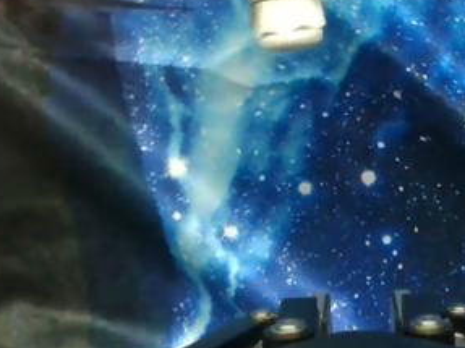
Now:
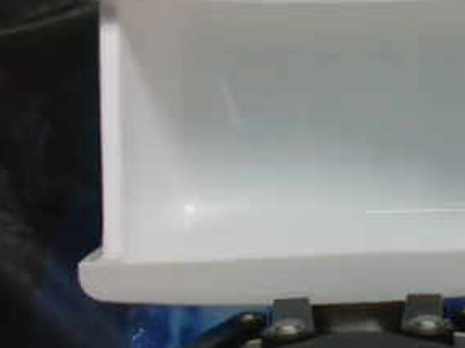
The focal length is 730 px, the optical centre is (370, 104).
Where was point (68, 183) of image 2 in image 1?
[57, 3]
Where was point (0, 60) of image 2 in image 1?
out of view
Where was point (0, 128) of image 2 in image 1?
out of view
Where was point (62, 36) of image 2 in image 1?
out of view
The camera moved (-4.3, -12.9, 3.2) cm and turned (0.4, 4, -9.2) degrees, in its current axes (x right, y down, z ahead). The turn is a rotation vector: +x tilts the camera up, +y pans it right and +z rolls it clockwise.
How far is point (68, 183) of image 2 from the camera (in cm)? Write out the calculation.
Same point in image 1: (57, 3)
Lens distortion: small
Without the rotation = (57, 3) rotated by (-0.4, -4, 9.2) degrees = (16, -49)
Parallax in y = -49 - 183 = -232 px
Pixels from centre = -49 - 104 = -153 px
Depth = (focal length * move down - pixels from centre * move ahead) / parallax = (730 * (-12.9) - (-153) * 3.2) / (-232) = (-9417 - (-489.6)) / (-232) = -8927.4 / (-232) = 38.5 cm
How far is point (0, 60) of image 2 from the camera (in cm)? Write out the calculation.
Same point in image 1: out of view, so can't triangulate
Estimated depth: about 37.8 cm
